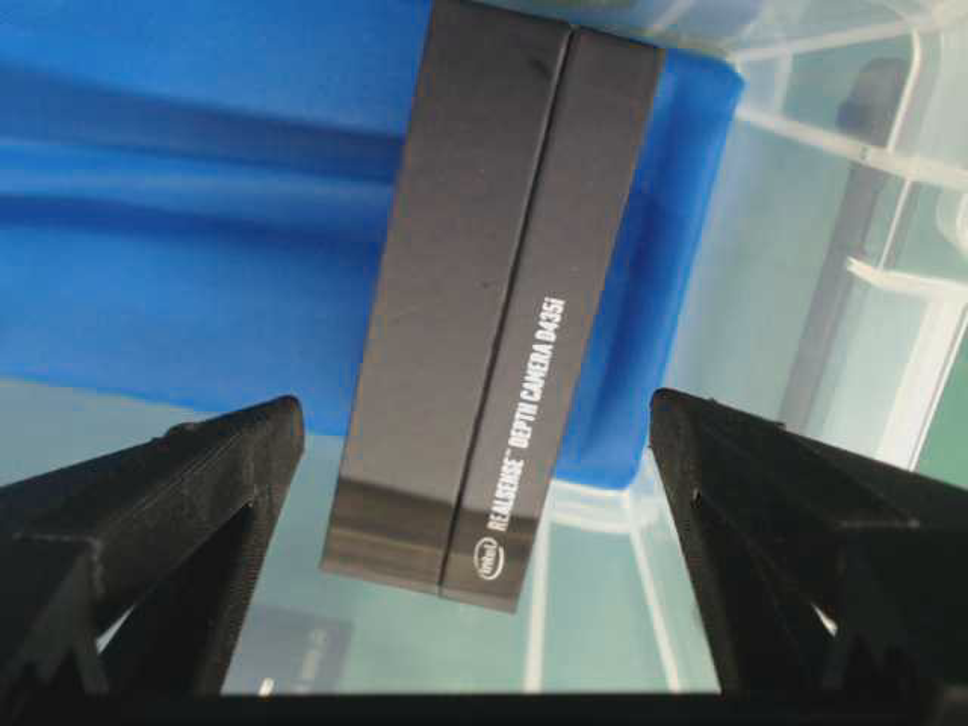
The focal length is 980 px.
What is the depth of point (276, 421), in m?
0.148
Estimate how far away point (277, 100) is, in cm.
31.1
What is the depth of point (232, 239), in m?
0.324
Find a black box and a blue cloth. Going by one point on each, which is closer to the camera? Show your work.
Black box: at (492, 303), depth: about 23.0 cm
Blue cloth: at (180, 227), depth: about 32.4 cm
Depths: 23.0 < 32.4
Closer: black box
